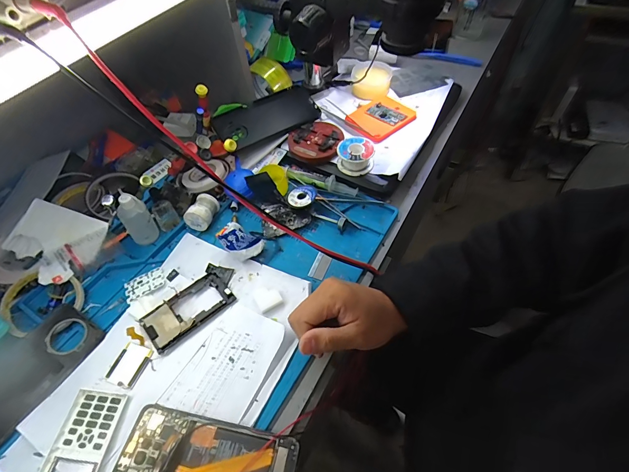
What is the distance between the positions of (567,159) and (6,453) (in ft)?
6.157

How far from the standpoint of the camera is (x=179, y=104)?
63.2 cm

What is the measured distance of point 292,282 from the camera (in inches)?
16.36

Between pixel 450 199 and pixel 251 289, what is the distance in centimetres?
123.6

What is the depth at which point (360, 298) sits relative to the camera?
0.320 m

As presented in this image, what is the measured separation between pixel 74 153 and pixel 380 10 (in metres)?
0.527

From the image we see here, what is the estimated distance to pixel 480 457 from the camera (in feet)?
1.111

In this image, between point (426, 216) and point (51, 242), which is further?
point (426, 216)

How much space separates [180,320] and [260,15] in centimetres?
57.6

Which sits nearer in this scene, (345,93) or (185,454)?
(185,454)

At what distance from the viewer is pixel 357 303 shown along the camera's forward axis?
1.038ft

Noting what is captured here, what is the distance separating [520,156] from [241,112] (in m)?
1.458

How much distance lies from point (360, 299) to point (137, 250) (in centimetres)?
32.2

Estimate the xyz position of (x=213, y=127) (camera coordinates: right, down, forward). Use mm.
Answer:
(-158, -170, 523)

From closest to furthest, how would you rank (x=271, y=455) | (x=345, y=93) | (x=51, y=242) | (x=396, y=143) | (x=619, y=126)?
(x=271, y=455)
(x=51, y=242)
(x=396, y=143)
(x=345, y=93)
(x=619, y=126)

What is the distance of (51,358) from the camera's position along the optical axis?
36.9cm

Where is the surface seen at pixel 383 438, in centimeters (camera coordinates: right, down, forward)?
(20.2, 59.4, 97.8)

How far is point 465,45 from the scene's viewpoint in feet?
2.654

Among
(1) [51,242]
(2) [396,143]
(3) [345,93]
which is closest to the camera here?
(1) [51,242]

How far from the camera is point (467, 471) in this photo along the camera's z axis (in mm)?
360

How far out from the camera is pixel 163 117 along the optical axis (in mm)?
591

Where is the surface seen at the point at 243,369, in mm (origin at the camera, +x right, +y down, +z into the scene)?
(-76, 143, 357)

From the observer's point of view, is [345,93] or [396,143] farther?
[345,93]
